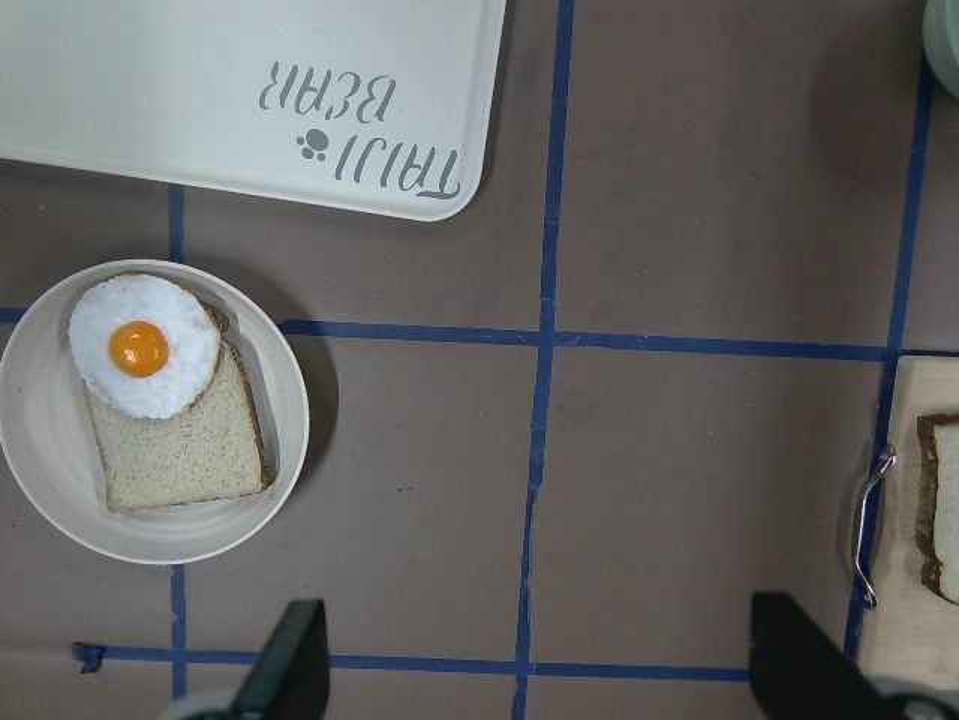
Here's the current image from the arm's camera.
Looking down from my wrist, is the plate near (47,465) off to my left?
(1) Yes
(2) No
1
if the hand moves 220mm straight ahead, does it still fall short of the plate near (47,465)
(1) No
(2) Yes
2
